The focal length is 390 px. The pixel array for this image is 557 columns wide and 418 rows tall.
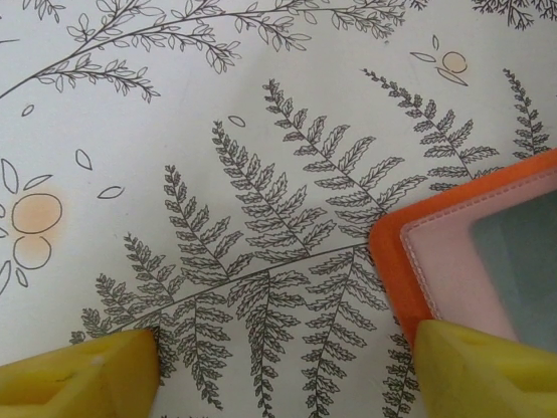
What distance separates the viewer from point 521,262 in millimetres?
97

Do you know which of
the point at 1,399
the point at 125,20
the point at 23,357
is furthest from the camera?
the point at 125,20

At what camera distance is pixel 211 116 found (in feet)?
0.359

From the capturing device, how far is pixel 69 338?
0.313 ft

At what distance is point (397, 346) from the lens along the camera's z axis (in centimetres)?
9.9

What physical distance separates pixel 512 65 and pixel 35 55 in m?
0.142

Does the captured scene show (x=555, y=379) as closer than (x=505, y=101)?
Yes

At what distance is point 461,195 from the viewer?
101mm

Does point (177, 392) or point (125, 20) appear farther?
point (125, 20)

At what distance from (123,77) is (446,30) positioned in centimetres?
9.9

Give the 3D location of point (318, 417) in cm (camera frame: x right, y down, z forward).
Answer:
(0.9, 5.0, 9.4)

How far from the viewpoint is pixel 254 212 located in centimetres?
10.4

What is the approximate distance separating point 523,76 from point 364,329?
0.090m

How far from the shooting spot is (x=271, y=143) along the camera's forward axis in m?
0.109

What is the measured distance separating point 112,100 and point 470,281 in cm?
10.6

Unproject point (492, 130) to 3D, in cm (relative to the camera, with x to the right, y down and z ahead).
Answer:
(6.2, -2.3, 11.3)

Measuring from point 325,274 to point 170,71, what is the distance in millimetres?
72

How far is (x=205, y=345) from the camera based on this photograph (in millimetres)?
97

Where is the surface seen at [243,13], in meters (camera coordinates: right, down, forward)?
(-0.011, -0.059, 0.117)

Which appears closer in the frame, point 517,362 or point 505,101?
point 517,362

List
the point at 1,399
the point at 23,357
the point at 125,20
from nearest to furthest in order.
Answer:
1. the point at 1,399
2. the point at 23,357
3. the point at 125,20

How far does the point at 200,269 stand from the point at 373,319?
46mm

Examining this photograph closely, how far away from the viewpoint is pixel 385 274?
10.0 centimetres
